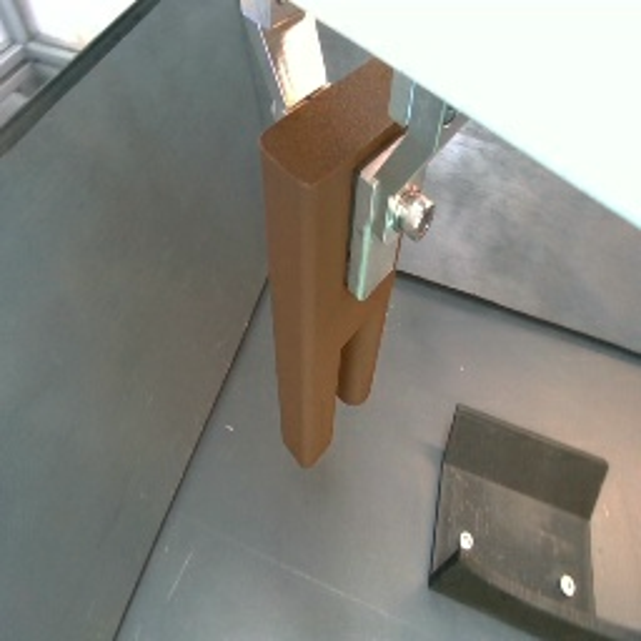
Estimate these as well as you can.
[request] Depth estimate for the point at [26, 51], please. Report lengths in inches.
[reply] The point at [26, 51] sits about 27.2 inches away.
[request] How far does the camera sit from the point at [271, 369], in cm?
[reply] It's about 38.5 centimetres away.
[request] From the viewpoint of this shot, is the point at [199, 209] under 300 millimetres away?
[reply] No
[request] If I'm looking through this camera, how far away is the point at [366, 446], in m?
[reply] Maybe 0.351 metres.
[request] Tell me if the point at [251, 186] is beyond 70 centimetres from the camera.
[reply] No
